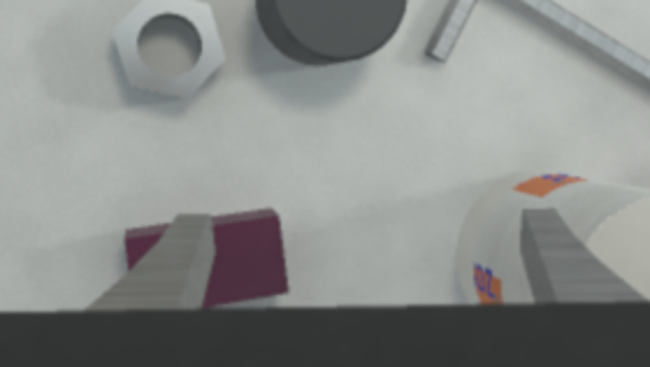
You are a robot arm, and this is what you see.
please estimate depth for the hex key near (553,19)
Use cm. Leave out the unit.

25.7

The block near (237,256) is how far from the nut near (175,8), in cm? Leave out the unit.

6.7

Could you estimate how far the block near (237,256) is from the camera, in cm? Leave out the unit.

23.6

Estimate the camera's range to point (12,128). Use cm. Leave out the unit.

23.8

Next, the distance between point (12,103) and the hex key near (553,19). Use cm. Leave out the unit.

15.5

Check whether the distance from the camera to point (235,22) exceeds 14 cm. Write 1 for yes and 0 for no.

1

